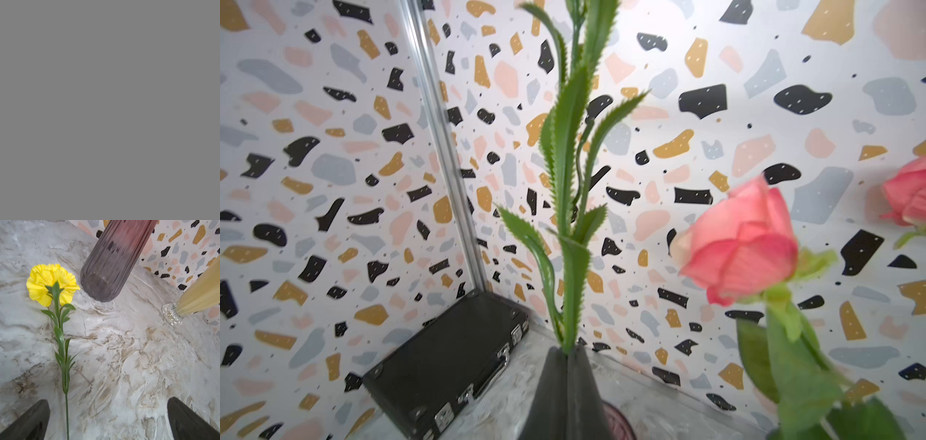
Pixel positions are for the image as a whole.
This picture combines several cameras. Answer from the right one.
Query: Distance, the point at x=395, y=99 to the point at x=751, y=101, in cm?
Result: 62.0 centimetres
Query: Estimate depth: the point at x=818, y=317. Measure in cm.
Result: 34.9 centimetres
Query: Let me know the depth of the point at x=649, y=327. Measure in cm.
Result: 50.8 centimetres
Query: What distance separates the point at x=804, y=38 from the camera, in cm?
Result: 26.6 centimetres
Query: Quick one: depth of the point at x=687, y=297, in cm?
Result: 44.1 centimetres
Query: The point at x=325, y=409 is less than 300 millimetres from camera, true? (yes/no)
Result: no
